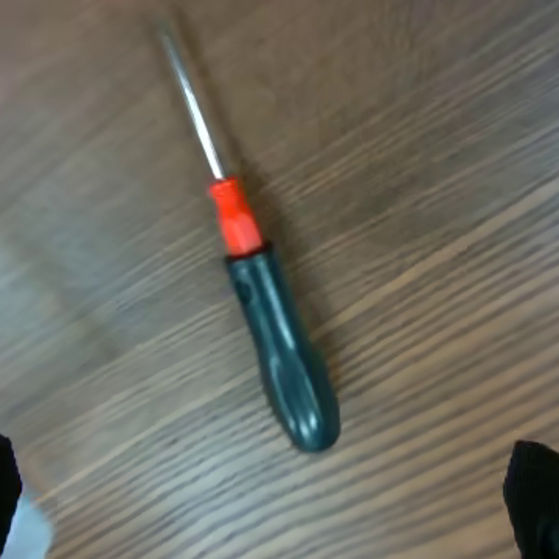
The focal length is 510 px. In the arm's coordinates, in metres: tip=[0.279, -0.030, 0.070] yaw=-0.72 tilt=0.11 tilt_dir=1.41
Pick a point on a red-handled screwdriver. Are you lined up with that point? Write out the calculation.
Red-handled screwdriver: pixel (291, 364)
Spot straight below the gripper: (275, 319)
Offset right in the image ≈ 0.005 m
Offset up in the image ≈ -0.017 m
Image right, in the arm's axes = (cos(yaw), sin(yaw)) = (cos(-0.72), sin(-0.72)) = (0.752, -0.659)
Image up, in the arm's axes = (-sin(yaw), cos(yaw)) = (0.659, 0.752)
Move = offset right × image right + offset up × image up = 0.005 × (0.752, -0.659) + (-0.017) × (0.659, 0.752) = (-0.007, -0.016) m
Goal = tip + move = (0.279, -0.030) + (-0.007, -0.016) = (0.272, -0.046) m
Length of the move = √((-0.007)² + (-0.016)²) = 0.017 m
Lined up (within 0.02 m)? 0.017 < 0.02, so yes
